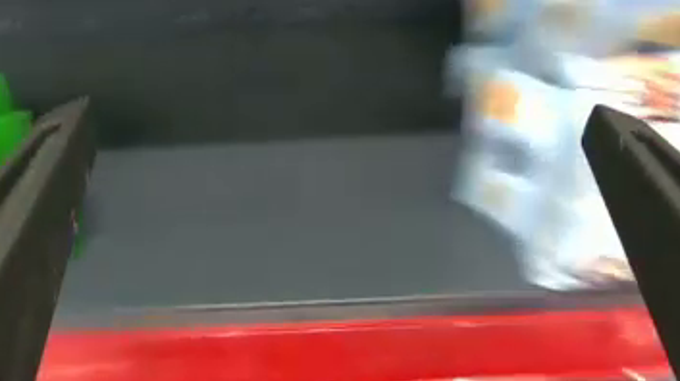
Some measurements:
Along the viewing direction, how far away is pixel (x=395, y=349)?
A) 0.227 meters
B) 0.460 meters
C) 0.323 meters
C
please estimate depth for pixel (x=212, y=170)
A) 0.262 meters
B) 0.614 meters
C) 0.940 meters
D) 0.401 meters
D
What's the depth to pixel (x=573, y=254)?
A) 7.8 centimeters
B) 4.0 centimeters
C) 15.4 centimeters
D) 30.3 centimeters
D
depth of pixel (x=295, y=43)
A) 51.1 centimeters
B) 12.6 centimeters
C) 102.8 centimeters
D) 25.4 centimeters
A
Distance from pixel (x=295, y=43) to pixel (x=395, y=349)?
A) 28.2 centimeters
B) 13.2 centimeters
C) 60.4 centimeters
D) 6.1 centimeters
A
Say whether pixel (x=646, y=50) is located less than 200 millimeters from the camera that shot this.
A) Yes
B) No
B
